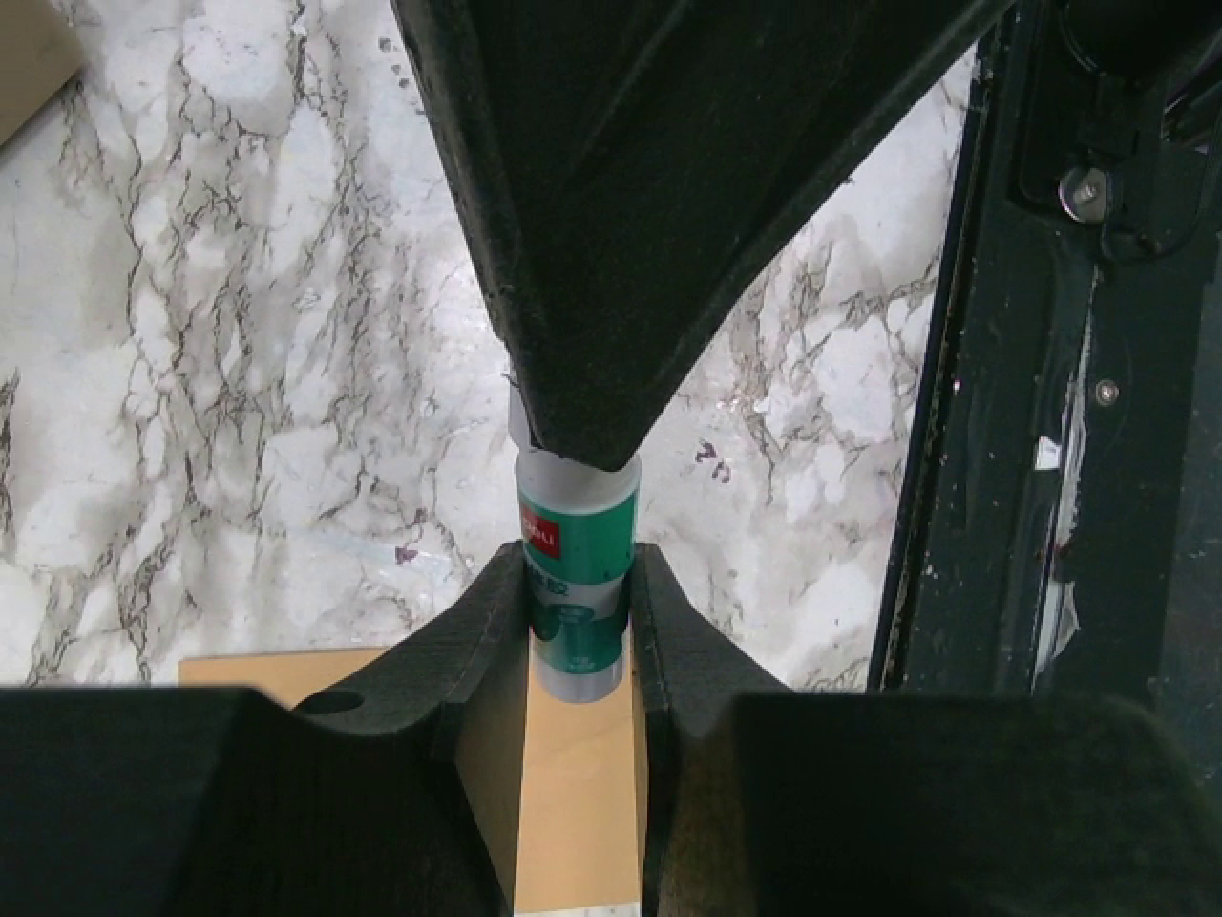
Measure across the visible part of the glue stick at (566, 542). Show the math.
Physical size ~ 1.8 cm
Edges: (524, 547), (632, 536)
Apparent size = sqrt((632 - 524)**2 + (547 - 536)**2) = 109 px
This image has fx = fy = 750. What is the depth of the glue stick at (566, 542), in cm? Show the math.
Distance = focal length * physical size / apparent size = 750 * 1.8 / 109 = 12.4 cm
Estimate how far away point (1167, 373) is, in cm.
36.3
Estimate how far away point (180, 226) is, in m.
0.312
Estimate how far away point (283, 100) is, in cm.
32.3
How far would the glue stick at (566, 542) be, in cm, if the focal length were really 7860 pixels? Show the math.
Distance = focal length * physical size / apparent size = 7860 * 1.8 / 109 = 129.8 cm
